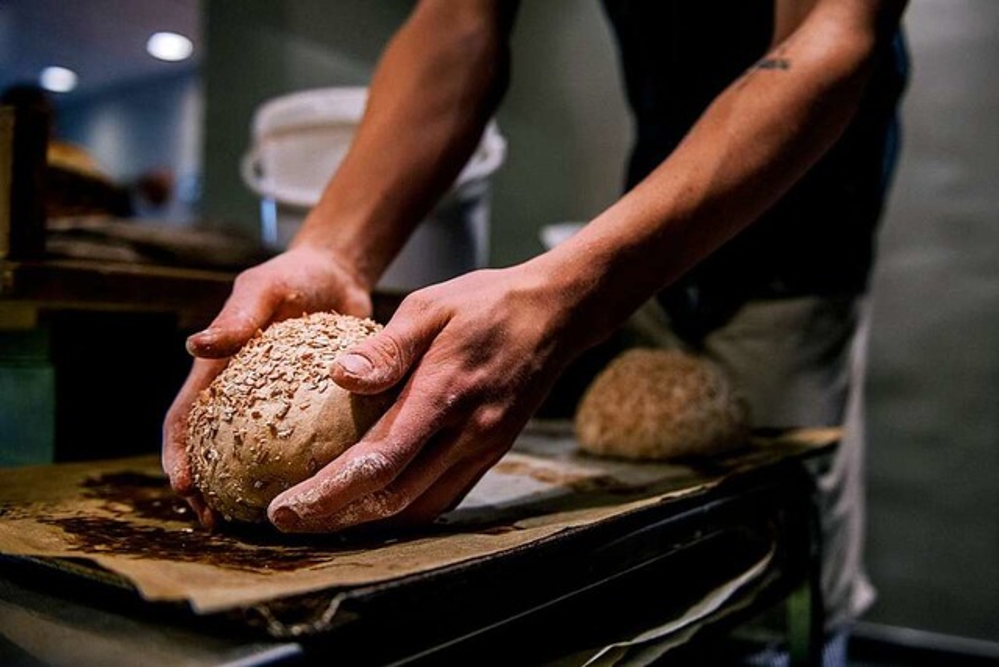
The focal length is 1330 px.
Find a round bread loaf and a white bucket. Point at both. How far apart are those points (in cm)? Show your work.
Round bread loaf: at (277, 414), depth ≈ 79.6 cm
White bucket: at (317, 156), depth ≈ 157.6 cm
Offset in the image plane ≈ 27.0 cm
Depth offset = 157.6 − 79.6 = 78.0 cm
Distance = √(offset in the image plane² + depth offset²) = √(27.0² + 78.0²) = 82.5 cm
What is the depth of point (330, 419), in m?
0.79
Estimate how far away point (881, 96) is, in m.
1.26
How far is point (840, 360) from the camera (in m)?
1.45
